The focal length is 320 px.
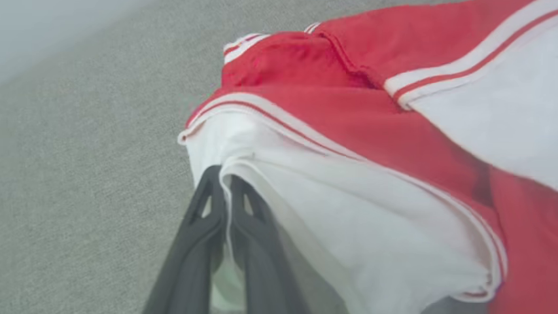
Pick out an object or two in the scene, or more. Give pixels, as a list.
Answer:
- shirt [345, 214]

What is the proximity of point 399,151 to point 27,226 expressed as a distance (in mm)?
270

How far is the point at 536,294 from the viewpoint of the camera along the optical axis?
0.426 ft

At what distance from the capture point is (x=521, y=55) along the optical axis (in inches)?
6.97

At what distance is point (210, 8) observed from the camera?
0.993 feet

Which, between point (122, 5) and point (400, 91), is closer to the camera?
point (400, 91)

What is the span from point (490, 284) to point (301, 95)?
10.8 cm

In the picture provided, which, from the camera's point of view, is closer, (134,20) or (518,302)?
(518,302)

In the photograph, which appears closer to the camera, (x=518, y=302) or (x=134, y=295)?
(x=518, y=302)

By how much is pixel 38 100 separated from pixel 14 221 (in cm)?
13.0

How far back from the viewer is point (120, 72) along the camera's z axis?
286 millimetres

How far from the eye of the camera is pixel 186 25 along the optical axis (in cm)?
29.8

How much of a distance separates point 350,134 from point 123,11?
0.46m

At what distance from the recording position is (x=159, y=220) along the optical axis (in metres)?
0.21

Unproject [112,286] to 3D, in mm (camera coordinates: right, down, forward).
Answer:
(-110, 87, 201)

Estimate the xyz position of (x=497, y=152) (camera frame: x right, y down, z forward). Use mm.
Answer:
(99, -2, 156)

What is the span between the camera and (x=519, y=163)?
150 millimetres

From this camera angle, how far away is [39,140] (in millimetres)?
266
